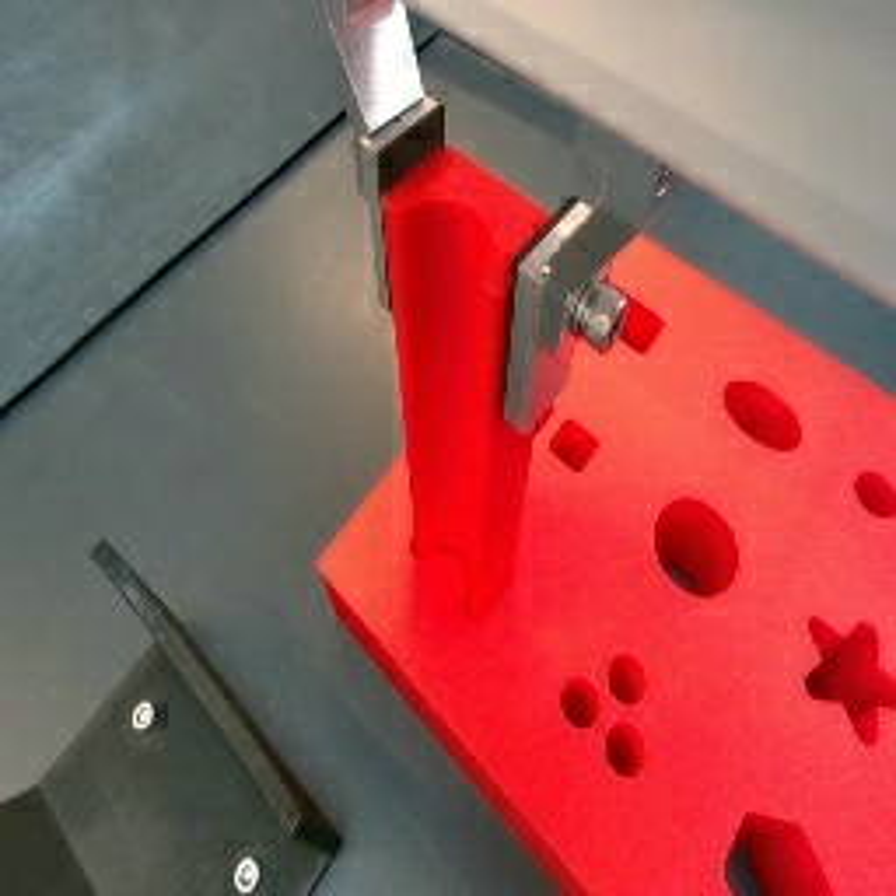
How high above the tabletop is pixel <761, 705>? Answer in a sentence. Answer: It's 2.0 in up.
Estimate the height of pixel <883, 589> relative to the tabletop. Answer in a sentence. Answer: Its height is 2.0 in.
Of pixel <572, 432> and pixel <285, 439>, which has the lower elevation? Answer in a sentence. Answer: It's pixel <285, 439>.
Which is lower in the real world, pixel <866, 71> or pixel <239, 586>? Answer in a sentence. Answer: Pixel <239, 586> is lower.
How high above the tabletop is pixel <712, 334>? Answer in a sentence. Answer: Its height is 1.9 in.
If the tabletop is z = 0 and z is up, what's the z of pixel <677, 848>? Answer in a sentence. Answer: It's 2.0 in up.
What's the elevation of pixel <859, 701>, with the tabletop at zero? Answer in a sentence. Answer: It's 1.4 in up.
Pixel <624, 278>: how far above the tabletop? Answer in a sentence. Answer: Its height is 1.9 in.
